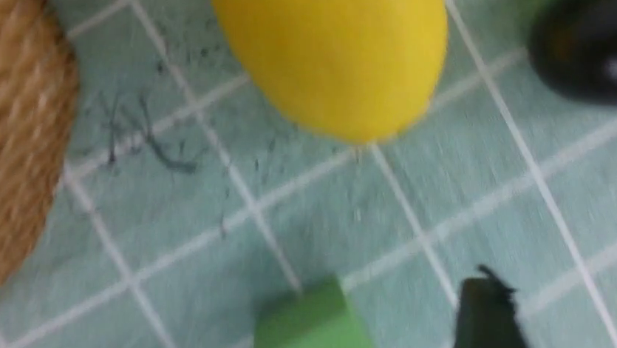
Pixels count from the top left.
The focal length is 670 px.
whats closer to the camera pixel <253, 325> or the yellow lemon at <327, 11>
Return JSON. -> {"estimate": "yellow lemon at <327, 11>"}
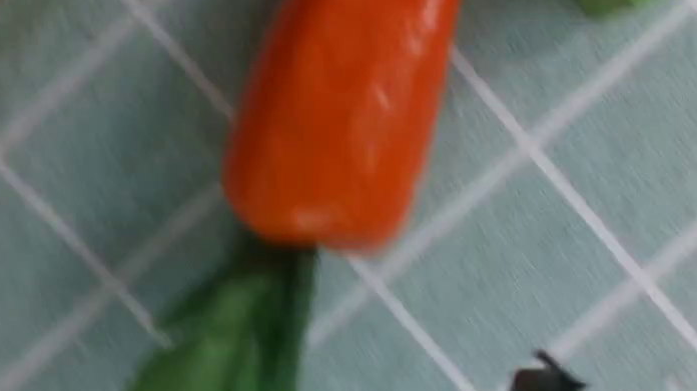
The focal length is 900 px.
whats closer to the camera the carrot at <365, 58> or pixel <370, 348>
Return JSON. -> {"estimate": "carrot at <365, 58>"}
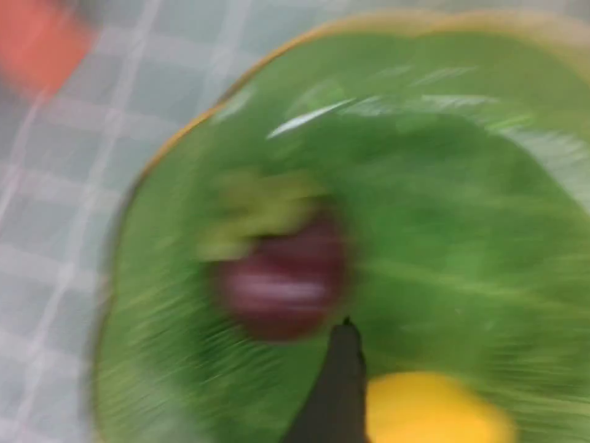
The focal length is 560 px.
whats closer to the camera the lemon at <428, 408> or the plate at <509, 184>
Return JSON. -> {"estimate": "lemon"}
